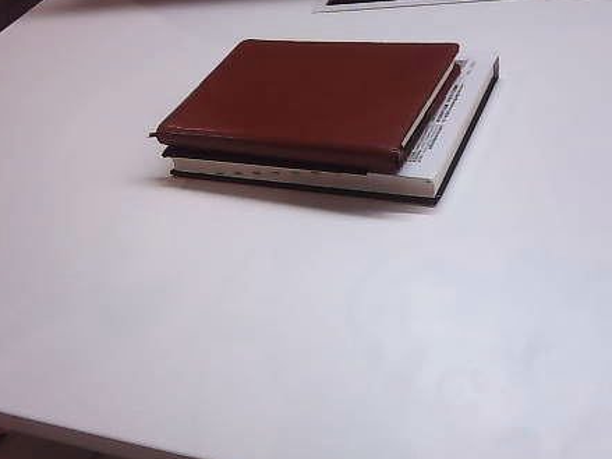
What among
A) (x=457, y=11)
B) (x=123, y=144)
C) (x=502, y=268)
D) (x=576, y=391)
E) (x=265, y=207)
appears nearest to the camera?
(x=576, y=391)

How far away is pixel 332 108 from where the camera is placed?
496 mm

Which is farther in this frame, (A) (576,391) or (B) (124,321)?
(B) (124,321)

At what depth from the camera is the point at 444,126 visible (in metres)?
0.48

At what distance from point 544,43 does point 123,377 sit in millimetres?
457

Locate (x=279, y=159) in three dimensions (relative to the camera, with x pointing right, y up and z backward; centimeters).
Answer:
(-2.1, 5.5, -50.5)

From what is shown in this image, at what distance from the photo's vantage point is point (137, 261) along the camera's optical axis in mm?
487

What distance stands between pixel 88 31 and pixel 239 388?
672 millimetres

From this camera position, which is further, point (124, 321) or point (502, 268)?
point (124, 321)

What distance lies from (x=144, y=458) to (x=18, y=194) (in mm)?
333

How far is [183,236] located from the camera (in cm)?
49.6

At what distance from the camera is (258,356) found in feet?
1.27

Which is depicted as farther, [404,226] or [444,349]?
[404,226]

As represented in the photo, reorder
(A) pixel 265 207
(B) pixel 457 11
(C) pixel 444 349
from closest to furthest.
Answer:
1. (C) pixel 444 349
2. (A) pixel 265 207
3. (B) pixel 457 11

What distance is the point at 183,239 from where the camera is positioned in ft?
1.62

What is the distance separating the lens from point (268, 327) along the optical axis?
404mm

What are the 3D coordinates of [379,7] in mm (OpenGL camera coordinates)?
(83, 246, -722)

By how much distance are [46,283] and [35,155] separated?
21.0cm

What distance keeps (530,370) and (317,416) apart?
0.12 meters

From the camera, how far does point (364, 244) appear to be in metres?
0.44

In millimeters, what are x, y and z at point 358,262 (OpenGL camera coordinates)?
(36, -23, -427)

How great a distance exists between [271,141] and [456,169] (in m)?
0.14

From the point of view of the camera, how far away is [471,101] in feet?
1.64
